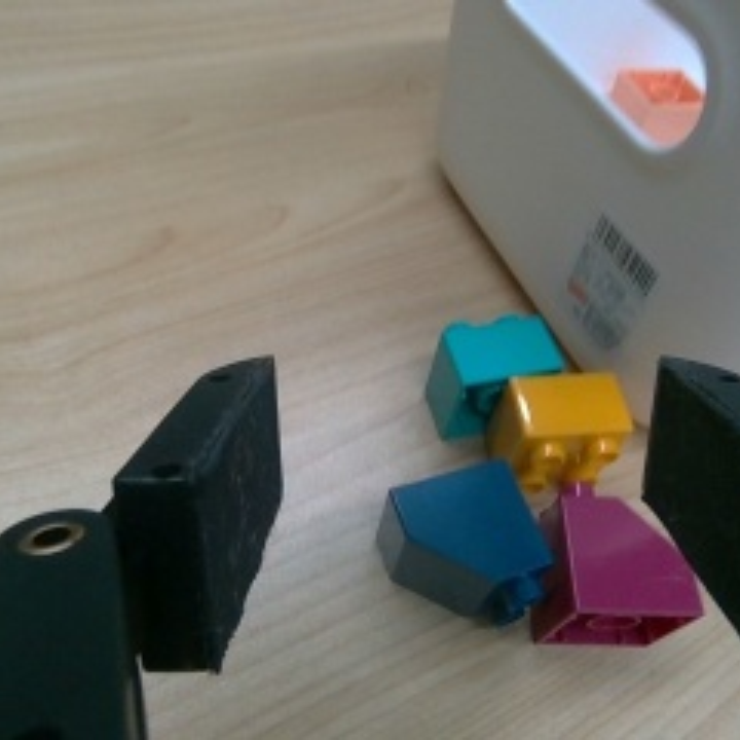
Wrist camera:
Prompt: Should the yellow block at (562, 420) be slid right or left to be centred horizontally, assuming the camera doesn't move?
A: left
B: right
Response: A

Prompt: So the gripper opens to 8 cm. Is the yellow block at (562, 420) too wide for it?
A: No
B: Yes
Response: A

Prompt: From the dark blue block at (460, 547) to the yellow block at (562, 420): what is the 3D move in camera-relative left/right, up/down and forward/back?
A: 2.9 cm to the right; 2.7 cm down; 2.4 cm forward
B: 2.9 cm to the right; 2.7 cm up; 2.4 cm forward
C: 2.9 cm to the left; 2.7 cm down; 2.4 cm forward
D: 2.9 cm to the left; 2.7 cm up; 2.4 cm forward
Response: B

